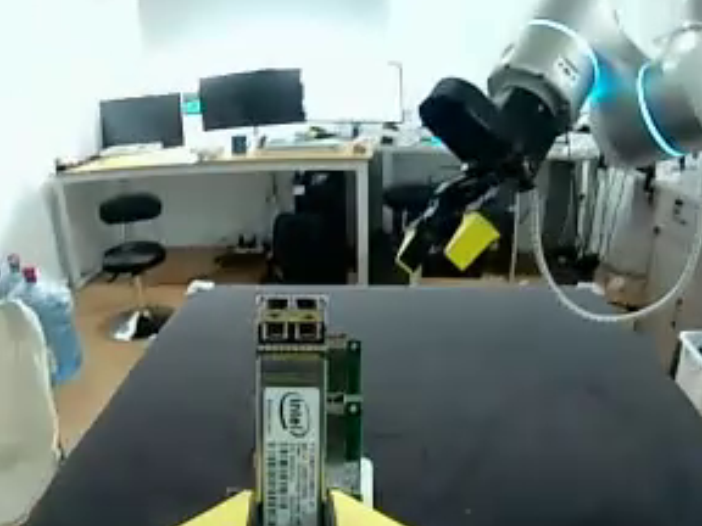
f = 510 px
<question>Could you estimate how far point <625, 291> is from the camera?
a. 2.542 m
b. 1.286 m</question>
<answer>a</answer>
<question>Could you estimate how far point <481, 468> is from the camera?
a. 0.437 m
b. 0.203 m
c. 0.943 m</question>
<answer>a</answer>
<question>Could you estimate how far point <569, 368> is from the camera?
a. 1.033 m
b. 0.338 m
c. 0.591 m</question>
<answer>c</answer>
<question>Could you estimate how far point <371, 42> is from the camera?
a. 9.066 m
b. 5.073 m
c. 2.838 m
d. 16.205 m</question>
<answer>c</answer>
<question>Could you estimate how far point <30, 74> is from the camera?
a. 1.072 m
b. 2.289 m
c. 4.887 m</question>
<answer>b</answer>
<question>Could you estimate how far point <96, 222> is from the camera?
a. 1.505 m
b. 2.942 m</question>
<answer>b</answer>
